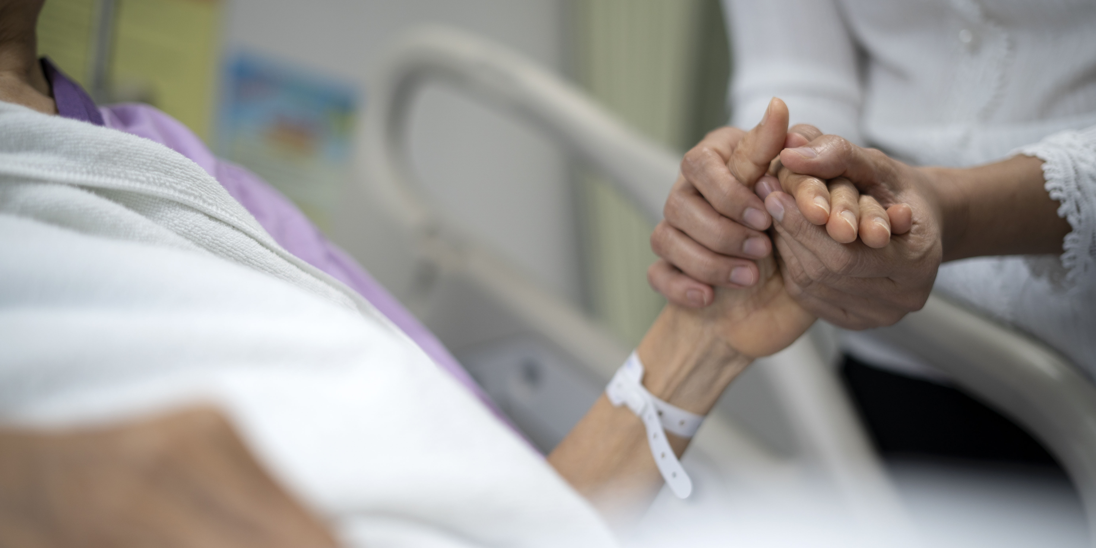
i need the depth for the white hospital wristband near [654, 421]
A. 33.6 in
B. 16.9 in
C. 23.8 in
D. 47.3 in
B
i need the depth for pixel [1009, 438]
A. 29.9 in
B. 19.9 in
B
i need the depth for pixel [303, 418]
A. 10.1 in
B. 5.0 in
A
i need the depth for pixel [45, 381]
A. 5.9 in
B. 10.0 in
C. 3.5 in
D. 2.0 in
B
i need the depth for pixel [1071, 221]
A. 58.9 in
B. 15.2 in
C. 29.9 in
B
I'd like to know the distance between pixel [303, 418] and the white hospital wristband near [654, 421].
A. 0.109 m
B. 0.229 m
B
